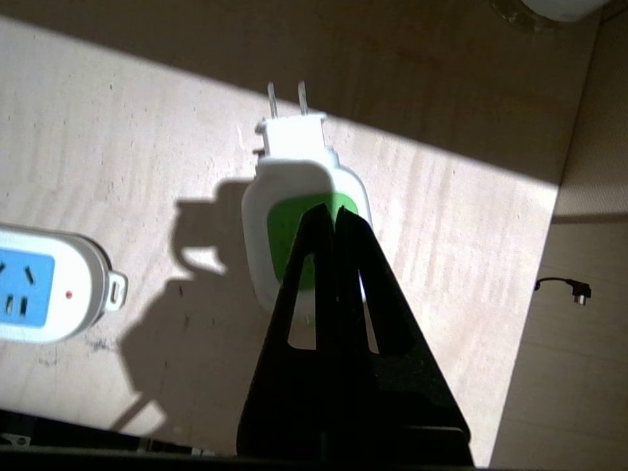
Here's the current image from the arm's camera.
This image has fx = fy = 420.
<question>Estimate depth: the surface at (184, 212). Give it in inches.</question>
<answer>About 9.0 inches</answer>
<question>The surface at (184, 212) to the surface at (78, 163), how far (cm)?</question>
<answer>About 6.1 centimeters</answer>
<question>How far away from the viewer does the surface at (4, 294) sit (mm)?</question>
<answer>About 187 millimeters</answer>
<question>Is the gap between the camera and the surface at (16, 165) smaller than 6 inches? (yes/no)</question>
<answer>No</answer>
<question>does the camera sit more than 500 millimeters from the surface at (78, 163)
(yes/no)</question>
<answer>No</answer>
